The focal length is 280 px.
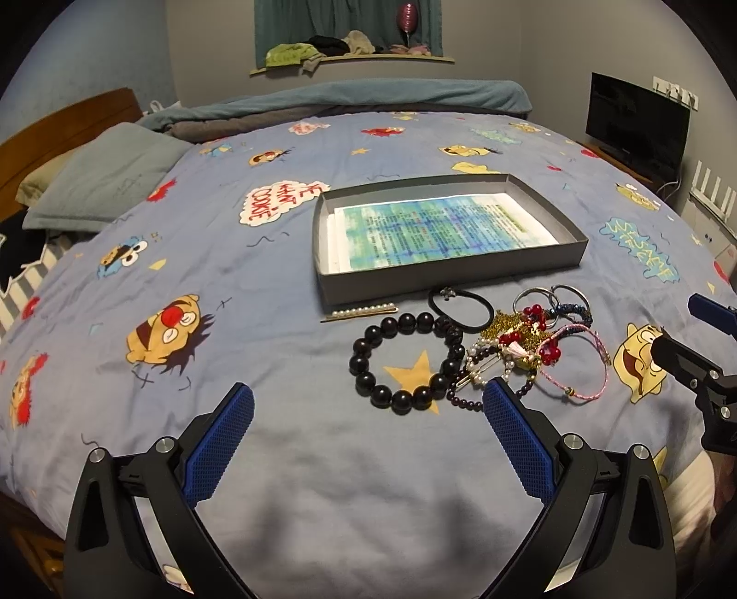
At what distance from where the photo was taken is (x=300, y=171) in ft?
1.706

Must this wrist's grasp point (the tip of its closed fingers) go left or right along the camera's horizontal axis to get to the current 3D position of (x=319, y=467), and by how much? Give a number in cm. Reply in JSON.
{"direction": "left", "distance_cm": 3.1}

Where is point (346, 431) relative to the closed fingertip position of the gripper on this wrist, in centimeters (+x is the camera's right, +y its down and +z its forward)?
(-1.5, 5.1, 4.6)

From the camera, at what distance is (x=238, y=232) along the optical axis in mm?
368

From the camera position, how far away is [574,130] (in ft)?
4.170

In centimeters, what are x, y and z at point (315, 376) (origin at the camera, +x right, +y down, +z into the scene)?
(-3.9, 5.4, 20.5)

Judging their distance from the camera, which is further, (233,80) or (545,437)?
(233,80)

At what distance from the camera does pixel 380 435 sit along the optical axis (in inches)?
6.88

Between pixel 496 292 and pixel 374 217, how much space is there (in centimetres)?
19.2

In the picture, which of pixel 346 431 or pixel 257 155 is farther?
pixel 257 155

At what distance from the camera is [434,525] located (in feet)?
0.429

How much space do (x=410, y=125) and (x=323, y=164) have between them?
17.31 inches

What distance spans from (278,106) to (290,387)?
1.163m

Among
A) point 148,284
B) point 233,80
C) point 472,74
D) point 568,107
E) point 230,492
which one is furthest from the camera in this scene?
point 472,74

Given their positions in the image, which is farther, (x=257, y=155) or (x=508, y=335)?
(x=257, y=155)

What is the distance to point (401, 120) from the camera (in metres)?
0.843

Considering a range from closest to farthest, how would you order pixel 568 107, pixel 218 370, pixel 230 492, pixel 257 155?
pixel 230 492, pixel 218 370, pixel 257 155, pixel 568 107

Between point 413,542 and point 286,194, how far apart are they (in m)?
0.482

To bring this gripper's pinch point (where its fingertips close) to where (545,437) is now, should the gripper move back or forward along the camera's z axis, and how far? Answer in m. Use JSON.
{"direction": "back", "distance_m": 0.065}

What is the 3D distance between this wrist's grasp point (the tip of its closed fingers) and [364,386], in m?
0.067

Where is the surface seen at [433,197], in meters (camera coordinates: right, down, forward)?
(0.095, -0.155, 0.387)

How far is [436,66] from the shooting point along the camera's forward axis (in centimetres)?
164.8

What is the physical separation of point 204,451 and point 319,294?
0.215m

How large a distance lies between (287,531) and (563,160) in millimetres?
878

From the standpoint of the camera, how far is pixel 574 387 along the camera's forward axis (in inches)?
6.81

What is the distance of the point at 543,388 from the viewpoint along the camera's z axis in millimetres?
179

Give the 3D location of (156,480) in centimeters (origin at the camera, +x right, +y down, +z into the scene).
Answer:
(-5.4, 4.5, 4.6)
